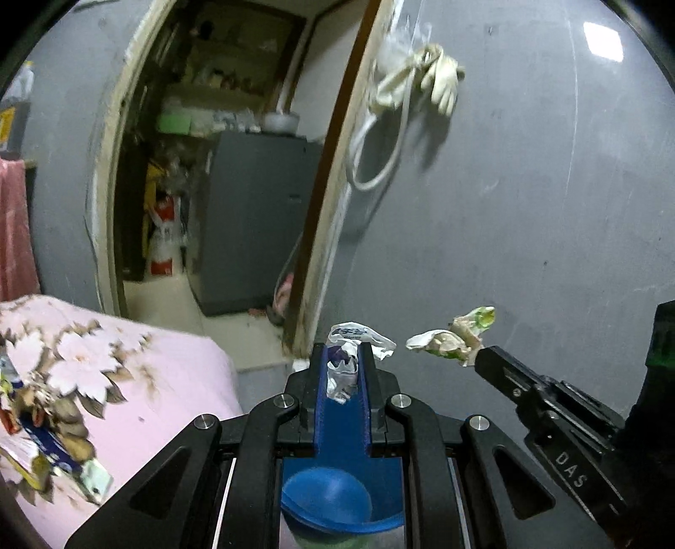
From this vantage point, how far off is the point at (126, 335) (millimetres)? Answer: 247 millimetres
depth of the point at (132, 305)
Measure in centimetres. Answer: 100.2 centimetres
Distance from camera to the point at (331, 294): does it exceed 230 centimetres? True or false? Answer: false
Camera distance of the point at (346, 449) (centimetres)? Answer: 45.9 centimetres
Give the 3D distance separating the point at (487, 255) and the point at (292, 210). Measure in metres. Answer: 0.855 metres
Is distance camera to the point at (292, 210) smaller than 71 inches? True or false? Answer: true
